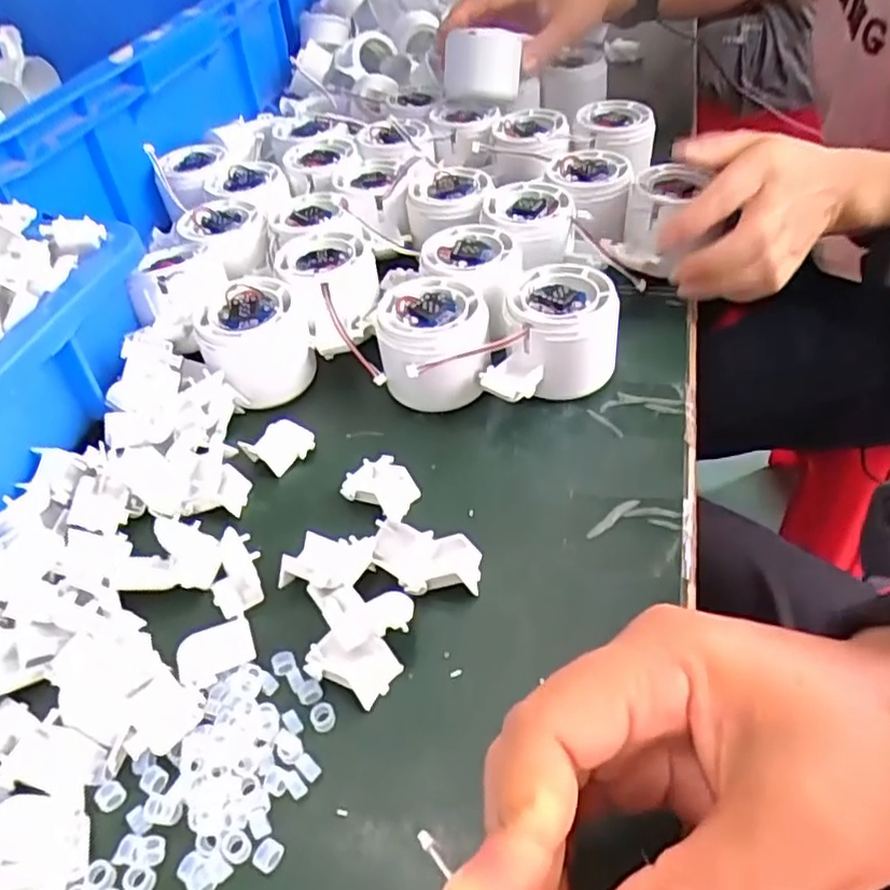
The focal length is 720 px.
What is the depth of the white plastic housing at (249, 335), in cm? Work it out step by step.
Edge pixels: (215, 293), (299, 396)
Real span: about 7.3 cm
Span in the image = sqrt((299 - 215)^2 + (396 - 293)^2) = 133 px
Distance = focal length * real span / span in the image = 720 * 7.3 / 133 = 39.5 cm
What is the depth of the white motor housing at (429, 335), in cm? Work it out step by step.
Edge pixels: (429, 275), (429, 412)
Real span: about 7.3 cm
Span in the image = 412 - 275 = 137 px
Distance = focal length * real span / span in the image = 720 * 7.3 / 137 = 38.4 cm
